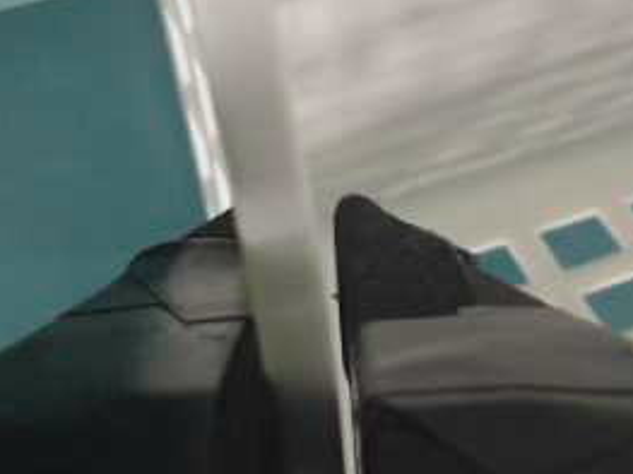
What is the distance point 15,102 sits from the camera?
0.726 feet

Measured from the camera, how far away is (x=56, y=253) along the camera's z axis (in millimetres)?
238

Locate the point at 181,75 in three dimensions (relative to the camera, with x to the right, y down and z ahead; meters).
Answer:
(-0.020, -0.023, 0.224)

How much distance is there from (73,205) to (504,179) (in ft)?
0.231

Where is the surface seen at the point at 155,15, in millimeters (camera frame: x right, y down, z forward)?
(-23, -32, 220)

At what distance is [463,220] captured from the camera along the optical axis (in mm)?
248

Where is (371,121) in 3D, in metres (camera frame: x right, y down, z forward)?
(0.009, -0.018, 0.240)

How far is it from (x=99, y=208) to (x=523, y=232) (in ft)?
0.220

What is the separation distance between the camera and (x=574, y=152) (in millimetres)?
256

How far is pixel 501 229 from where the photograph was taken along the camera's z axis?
247 mm

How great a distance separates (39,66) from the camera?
0.219m

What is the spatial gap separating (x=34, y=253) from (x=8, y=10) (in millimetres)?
42

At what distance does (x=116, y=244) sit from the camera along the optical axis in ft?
0.790

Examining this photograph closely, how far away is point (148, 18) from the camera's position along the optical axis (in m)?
0.220

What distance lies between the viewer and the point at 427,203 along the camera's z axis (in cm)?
25.0
